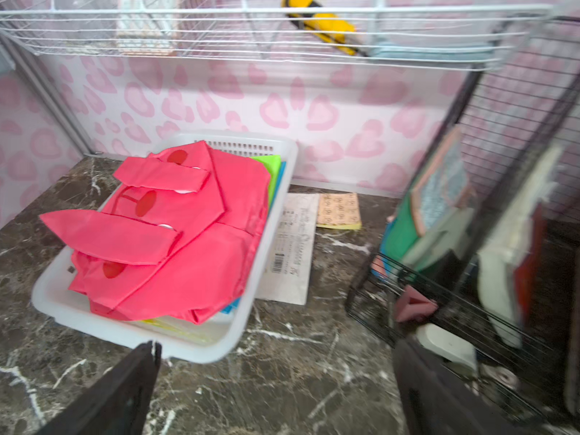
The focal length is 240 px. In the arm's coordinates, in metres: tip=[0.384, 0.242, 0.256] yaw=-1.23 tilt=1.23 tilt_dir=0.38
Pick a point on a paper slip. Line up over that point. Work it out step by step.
Paper slip: pixel (283, 286)
Spot straight below the gripper: (295, 428)
Gap right in the image ≈ -0.008 m
Gap up in the image ≈ 0.154 m
Image right, in the arm's axes = (cos(yaw), sin(yaw)) = (cos(-1.23), sin(-1.23)) = (0.334, -0.942)
Image up, in the arm's axes = (-sin(yaw), cos(yaw)) = (0.942, 0.334)
Move = gap right × image right + gap up × image up = -0.008 × (0.334, -0.942) + 0.154 × (0.942, 0.334) = (0.142, 0.059) m
Goal = tip + move = (0.384, 0.242) + (0.142, 0.059) = (0.526, 0.301) m
Length of the move = √(0.142² + 0.059²) = 0.154 m
Lined up before moving (within 0.02 m)? 0.154 ≥ 0.02, so no
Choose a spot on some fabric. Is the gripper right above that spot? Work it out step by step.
Fabric: pixel (186, 286)
Spot straight below the gripper: (295, 428)
Gap right in the image ≈ -0.111 m
Gap up in the image ≈ 0.106 m
Image right, in the arm's axes = (cos(yaw), sin(yaw)) = (cos(-1.23), sin(-1.23)) = (0.334, -0.942)
Image up, in the arm's axes = (-sin(yaw), cos(yaw)) = (0.942, 0.334)
Move = gap right × image right + gap up × image up = -0.111 × (0.334, -0.942) + 0.106 × (0.942, 0.334) = (0.063, 0.140) m
Goal = tip + move = (0.384, 0.242) + (0.063, 0.140) = (0.447, 0.382) m
Length of the move = √(0.063² + 0.140²) = 0.154 m
Lined up (within 0.02 m)? 0.154 ≥ 0.02, so no
